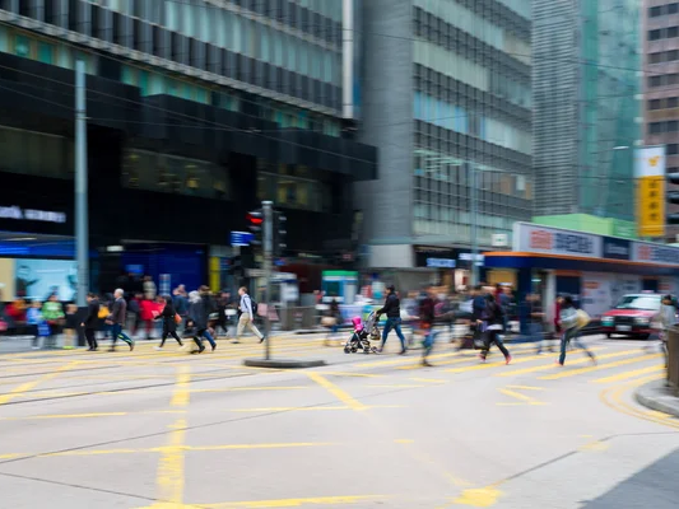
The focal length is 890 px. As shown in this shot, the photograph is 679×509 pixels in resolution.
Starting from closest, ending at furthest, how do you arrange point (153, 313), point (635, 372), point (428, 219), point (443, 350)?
point (635, 372) → point (443, 350) → point (153, 313) → point (428, 219)

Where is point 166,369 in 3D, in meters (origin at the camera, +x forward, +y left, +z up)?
(16.62, 3.23, -2.15)

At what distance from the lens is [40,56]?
31.3 meters

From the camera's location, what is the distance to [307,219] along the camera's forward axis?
4503cm

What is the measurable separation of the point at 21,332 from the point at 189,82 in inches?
568

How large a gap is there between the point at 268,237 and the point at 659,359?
9754 millimetres

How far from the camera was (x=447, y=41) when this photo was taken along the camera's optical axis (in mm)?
55046

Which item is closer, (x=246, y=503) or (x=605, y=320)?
(x=246, y=503)

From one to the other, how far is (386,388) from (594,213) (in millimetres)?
62253

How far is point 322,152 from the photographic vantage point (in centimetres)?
4365

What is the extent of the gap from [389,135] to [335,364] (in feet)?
115

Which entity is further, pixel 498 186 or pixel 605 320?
pixel 498 186

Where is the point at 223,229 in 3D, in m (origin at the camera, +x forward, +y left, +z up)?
(39.36, 5.13, 1.10)

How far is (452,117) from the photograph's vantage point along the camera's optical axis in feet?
182

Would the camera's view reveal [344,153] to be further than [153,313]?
Yes

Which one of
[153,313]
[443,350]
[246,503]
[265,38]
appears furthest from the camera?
[265,38]

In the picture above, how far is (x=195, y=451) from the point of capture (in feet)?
25.9

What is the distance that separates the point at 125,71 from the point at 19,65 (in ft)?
20.7

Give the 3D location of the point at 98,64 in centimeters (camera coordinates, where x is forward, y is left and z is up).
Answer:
(3332, 902, 713)

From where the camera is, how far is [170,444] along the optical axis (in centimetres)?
823

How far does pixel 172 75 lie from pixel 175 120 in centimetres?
284

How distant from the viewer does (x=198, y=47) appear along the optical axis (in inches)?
1473

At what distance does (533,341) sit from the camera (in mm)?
26434
